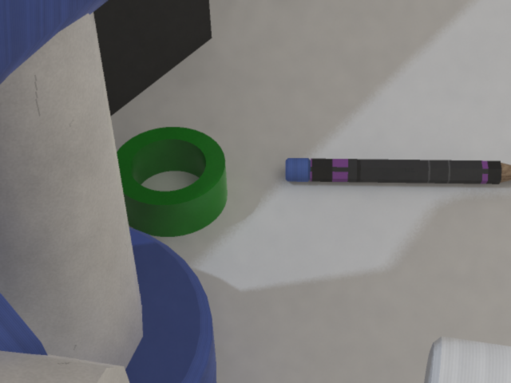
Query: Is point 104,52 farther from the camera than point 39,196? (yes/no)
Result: Yes.
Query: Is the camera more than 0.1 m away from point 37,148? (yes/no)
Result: Yes.
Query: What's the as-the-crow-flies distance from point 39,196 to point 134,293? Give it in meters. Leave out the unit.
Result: 0.075
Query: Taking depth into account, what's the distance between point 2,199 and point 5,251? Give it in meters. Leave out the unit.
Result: 0.019
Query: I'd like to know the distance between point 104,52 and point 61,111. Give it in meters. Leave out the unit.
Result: 0.210
